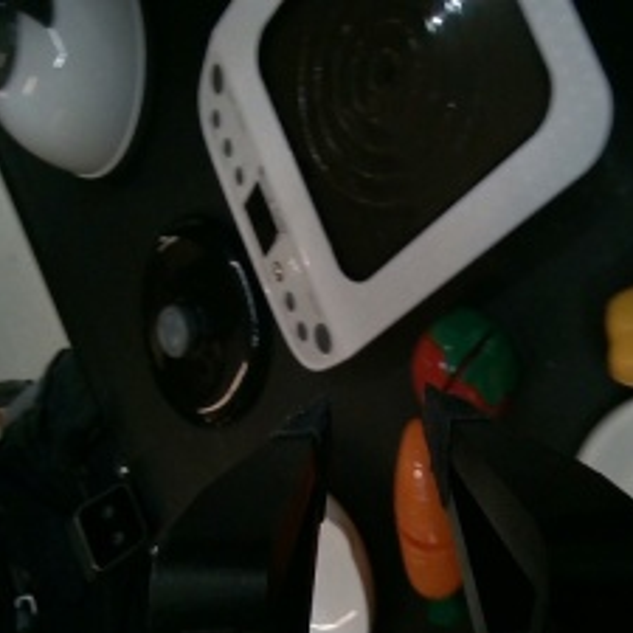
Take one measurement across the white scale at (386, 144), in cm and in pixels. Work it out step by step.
Actual size ≈ 19.1 cm
Opposite edges: (228, 207), (594, 54)
Apparent size = √((594 − 228)² + (207 − 54)²) = 397 px
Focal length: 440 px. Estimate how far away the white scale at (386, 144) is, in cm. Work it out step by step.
Distance = focal length × actual size ÷ apparent size = 440 × 19.1 ÷ 397 = 21.2 cm
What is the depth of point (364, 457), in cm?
28.2
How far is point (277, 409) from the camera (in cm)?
30.9
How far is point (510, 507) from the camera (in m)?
0.08
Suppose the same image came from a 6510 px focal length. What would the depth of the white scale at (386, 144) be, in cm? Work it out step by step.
Distance = focal length × actual size ÷ apparent size = 6510 × 19.1 ÷ 397 = 313.2 cm
